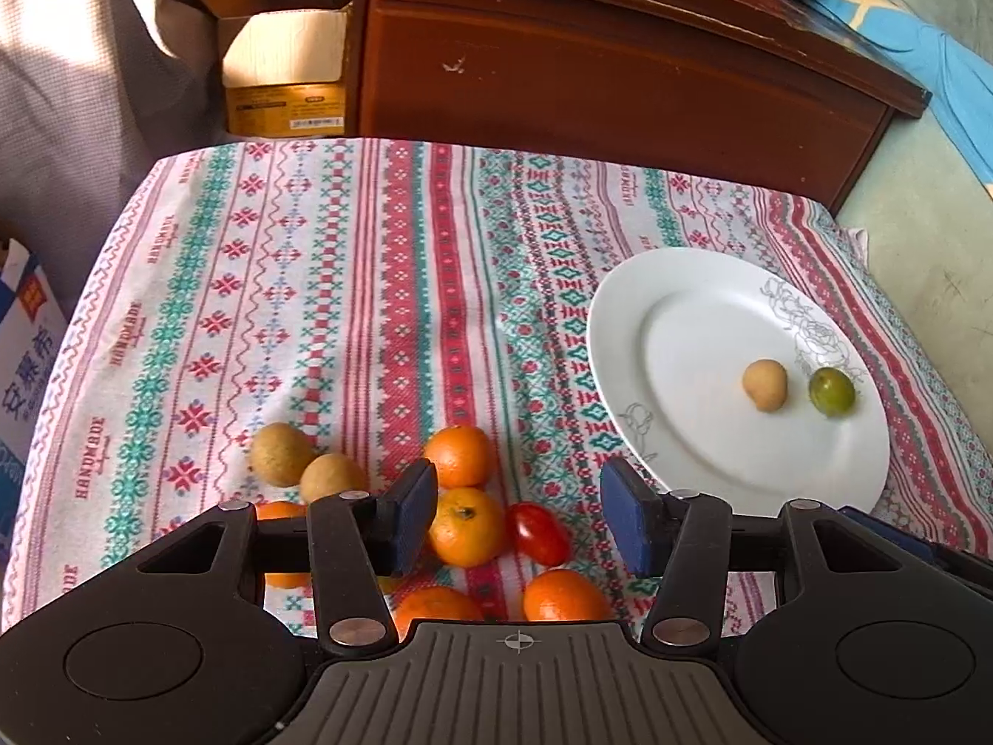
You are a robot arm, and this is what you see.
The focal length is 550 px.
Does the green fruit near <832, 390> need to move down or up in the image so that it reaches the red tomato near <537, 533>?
down
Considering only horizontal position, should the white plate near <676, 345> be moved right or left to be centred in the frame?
left
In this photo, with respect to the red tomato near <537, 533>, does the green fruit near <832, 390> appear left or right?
right
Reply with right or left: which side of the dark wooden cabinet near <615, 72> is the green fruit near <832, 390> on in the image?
right
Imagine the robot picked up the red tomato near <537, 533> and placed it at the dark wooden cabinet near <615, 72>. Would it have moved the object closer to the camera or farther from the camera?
farther
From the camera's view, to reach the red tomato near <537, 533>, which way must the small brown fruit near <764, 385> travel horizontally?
left
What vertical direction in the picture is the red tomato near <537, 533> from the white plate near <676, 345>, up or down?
down
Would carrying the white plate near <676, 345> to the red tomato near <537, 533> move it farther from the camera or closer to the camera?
closer
